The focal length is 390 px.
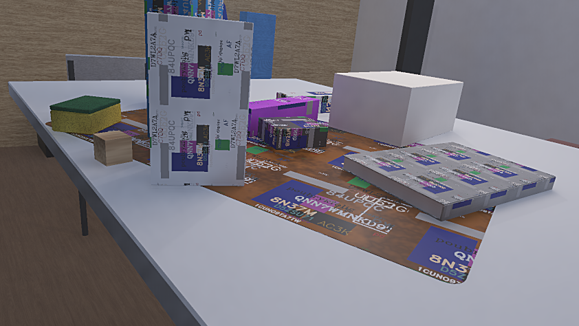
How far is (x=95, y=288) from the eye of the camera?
1.643 meters

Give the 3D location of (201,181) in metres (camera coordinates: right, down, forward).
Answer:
(-0.093, 0.020, 0.418)

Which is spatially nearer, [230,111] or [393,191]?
[230,111]

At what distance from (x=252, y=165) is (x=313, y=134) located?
0.422 ft

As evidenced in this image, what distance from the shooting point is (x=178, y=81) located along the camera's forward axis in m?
0.379

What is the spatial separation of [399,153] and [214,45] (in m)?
0.293

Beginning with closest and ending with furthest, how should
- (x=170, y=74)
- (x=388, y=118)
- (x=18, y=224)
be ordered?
(x=170, y=74) → (x=388, y=118) → (x=18, y=224)

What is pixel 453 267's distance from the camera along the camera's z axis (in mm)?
313

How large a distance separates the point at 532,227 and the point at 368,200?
0.167 metres

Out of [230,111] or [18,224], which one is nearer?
[230,111]

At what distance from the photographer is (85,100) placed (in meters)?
0.584

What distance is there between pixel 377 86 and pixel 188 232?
42.9 centimetres

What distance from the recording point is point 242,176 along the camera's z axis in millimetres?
424

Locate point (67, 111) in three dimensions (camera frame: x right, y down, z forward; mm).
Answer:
(-301, -70, 538)

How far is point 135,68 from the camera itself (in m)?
2.217

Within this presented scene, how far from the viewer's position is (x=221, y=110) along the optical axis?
1.298 feet

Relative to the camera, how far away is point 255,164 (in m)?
0.500

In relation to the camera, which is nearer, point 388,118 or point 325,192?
point 325,192

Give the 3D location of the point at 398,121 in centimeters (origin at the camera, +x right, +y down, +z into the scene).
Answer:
(17.5, -6.7, 62.9)

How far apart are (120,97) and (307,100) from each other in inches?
15.25

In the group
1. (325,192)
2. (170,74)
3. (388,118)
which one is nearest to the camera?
(170,74)

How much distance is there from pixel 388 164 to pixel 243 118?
7.73 inches

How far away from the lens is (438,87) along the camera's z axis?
2.223 feet
